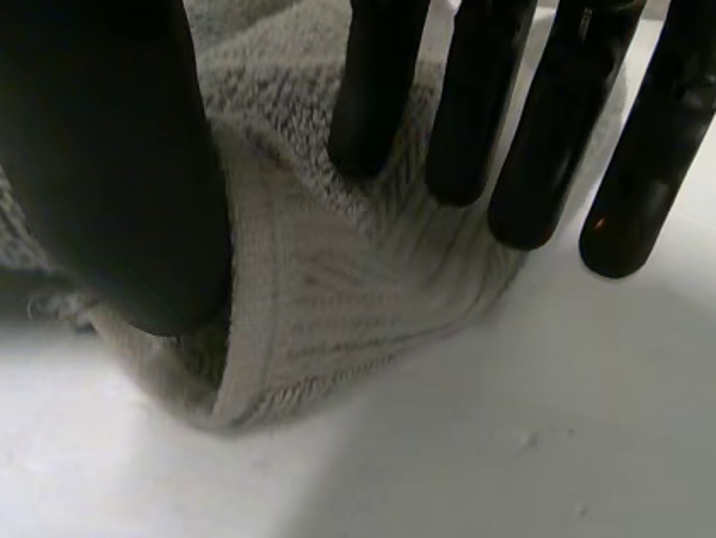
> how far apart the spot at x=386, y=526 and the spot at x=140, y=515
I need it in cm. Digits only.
3.6
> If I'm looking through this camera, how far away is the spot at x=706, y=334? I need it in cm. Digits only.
14.2
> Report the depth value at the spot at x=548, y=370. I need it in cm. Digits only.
13.0
